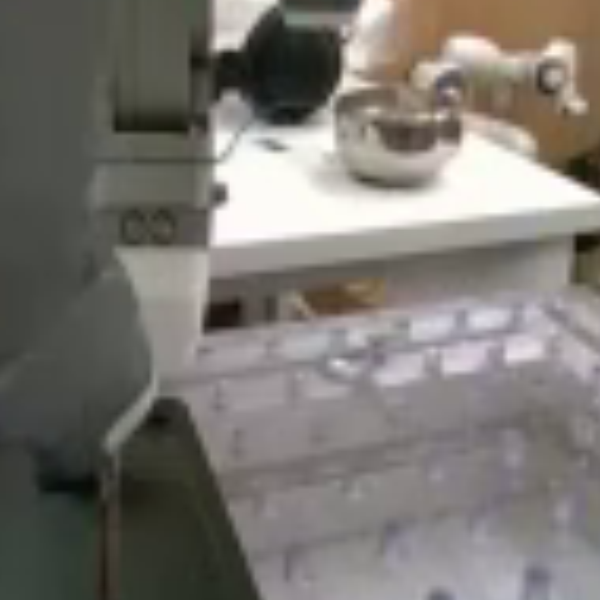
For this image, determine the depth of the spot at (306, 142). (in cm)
Roughly 86.9 centimetres.
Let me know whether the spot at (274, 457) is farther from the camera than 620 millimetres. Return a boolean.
False
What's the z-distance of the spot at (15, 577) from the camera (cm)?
Estimated at 18.8 centimetres.
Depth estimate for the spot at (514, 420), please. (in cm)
Around 27.1 centimetres.
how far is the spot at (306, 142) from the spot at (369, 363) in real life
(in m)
Looks like 0.585 metres.
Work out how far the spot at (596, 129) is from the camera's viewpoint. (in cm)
309.9 centimetres.
